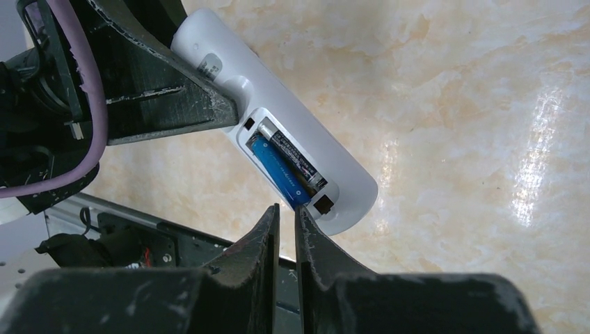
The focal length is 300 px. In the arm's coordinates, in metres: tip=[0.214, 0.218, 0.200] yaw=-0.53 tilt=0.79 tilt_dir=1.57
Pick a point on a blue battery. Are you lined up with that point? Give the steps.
Blue battery: pixel (283, 177)
Where the gripper would land if lowered straight down: (372, 155)
Gap right in the image ≈ -0.003 m
Gap up in the image ≈ 0.017 m (as if seen from straight overhead; perspective puts the point's pixel below the landing spot)
Image right, in the arm's axes = (cos(yaw), sin(yaw)) = (cos(-0.53), sin(-0.53)) = (0.863, -0.506)
Image up, in the arm's axes = (-sin(yaw), cos(yaw)) = (0.506, 0.863)
Move = gap right * image right + gap up * image up = -0.003 * (0.863, -0.506) + 0.017 * (0.506, 0.863) = (0.006, 0.016) m
Goal = tip + move = (0.214, 0.218) + (0.006, 0.016) = (0.220, 0.234) m
Distance to move = sqrt(0.006^2 + 0.016^2) = 0.017 m
Lined up (within 0.02 m)? 0.017 < 0.02, so yes
